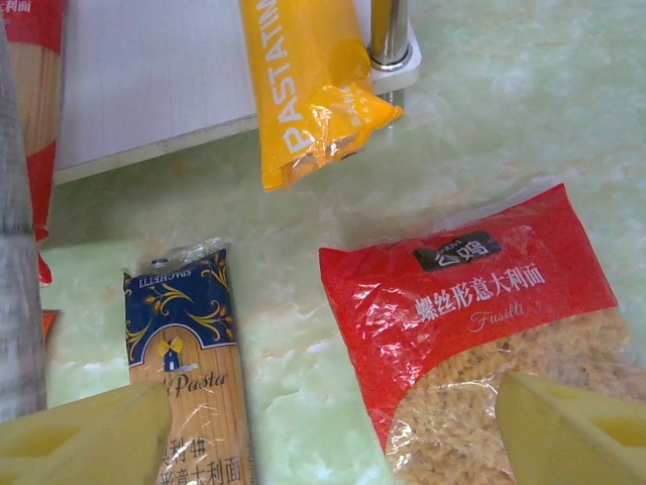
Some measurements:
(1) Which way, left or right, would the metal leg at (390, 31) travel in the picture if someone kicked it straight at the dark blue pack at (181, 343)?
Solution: Left.
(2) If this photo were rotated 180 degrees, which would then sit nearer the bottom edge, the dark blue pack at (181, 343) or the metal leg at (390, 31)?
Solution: The metal leg.
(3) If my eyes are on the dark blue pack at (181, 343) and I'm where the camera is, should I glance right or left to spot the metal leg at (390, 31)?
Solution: Right.
